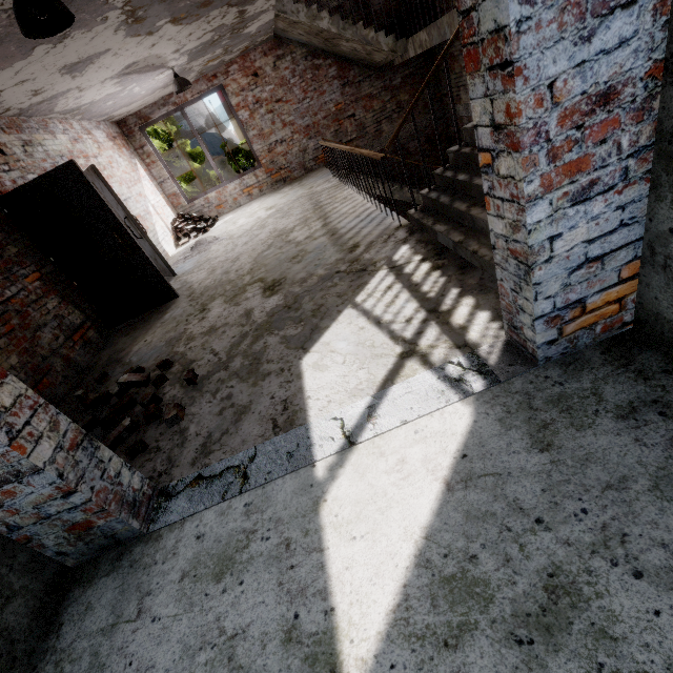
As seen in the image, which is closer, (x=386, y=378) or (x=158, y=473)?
(x=386, y=378)

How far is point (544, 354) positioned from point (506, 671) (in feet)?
4.28

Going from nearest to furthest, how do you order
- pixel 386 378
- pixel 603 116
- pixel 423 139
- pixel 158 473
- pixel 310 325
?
pixel 603 116, pixel 386 378, pixel 158 473, pixel 310 325, pixel 423 139

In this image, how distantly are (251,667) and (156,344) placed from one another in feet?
12.2

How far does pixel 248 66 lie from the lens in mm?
8898

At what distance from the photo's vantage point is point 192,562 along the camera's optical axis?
171cm

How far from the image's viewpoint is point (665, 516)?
45.0 inches

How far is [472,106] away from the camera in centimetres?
136

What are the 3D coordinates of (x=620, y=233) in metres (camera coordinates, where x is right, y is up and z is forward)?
(1.23, 0.44, 1.45)

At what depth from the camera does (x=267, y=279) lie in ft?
14.7

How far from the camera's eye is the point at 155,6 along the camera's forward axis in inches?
168

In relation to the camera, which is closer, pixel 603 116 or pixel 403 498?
pixel 603 116

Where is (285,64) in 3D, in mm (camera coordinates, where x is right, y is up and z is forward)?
(-1364, 7270, 9000)

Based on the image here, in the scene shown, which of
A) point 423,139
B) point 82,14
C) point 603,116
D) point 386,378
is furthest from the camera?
point 423,139

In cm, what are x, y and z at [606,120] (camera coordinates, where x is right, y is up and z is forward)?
(96, 77, 120)

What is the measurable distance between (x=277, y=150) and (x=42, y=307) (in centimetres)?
789

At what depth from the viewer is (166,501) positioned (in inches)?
82.3

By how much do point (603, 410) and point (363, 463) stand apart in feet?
3.70

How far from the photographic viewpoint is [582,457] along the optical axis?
4.53 ft

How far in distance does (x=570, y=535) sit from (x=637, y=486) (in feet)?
1.04

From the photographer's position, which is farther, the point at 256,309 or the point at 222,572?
the point at 256,309

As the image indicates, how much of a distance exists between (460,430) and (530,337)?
0.61m

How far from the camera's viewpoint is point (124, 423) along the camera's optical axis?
9.33 feet
